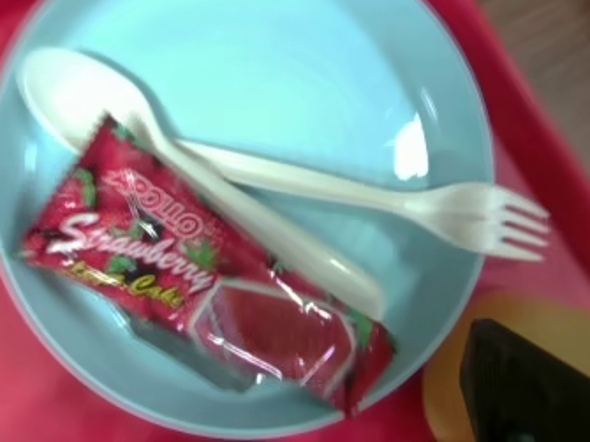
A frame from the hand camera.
To set a sponge in the same half of the image as the spoon near (76, 90), should the robot put it in the right or left half?
Left.

Is the spoon near (76, 90) lost if only the right half of the frame is kept?
Yes.

